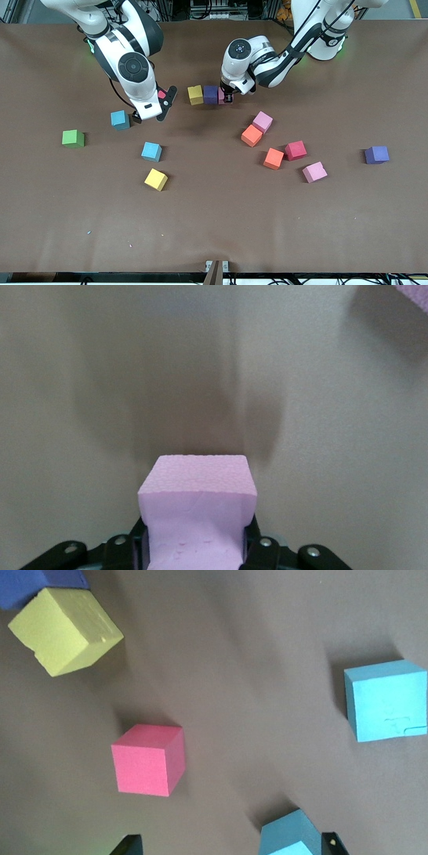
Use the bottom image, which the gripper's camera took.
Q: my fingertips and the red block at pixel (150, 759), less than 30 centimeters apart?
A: Yes
